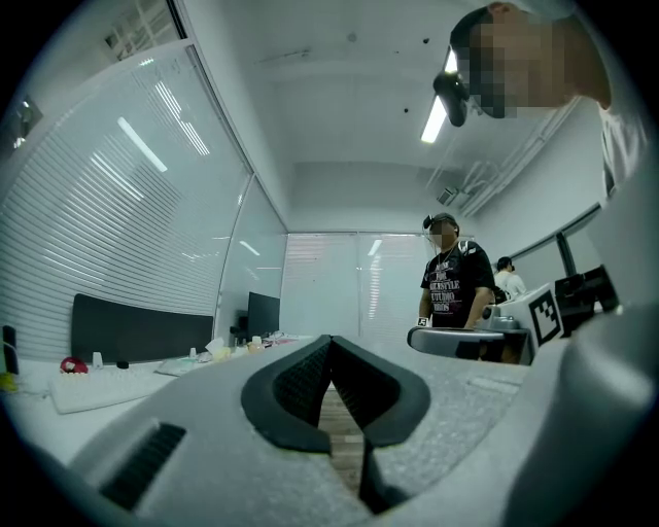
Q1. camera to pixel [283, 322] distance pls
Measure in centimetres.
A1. 217.3 centimetres

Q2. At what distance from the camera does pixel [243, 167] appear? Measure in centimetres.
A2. 123.9 centimetres

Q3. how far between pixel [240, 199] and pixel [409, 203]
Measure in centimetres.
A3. 291.2 centimetres

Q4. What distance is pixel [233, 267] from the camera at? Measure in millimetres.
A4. 1186 millimetres

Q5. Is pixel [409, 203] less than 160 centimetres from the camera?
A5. no

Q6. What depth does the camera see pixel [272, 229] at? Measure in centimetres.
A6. 202.9 centimetres

